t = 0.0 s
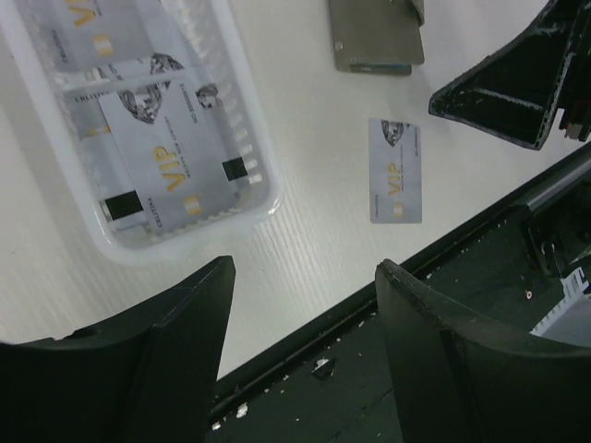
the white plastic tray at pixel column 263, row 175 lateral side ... Left.
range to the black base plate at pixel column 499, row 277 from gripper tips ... 28 centimetres.
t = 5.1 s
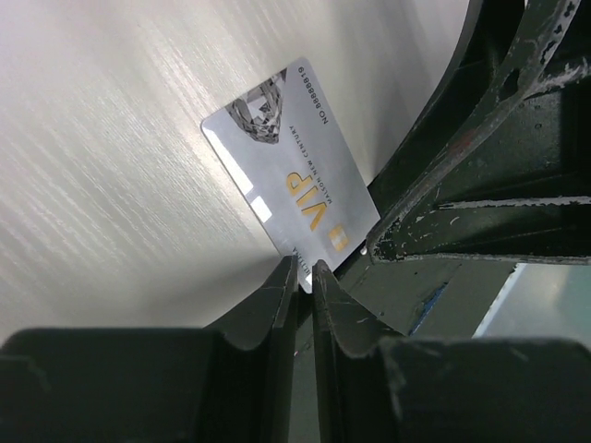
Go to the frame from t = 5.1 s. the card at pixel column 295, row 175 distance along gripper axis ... 3 centimetres.
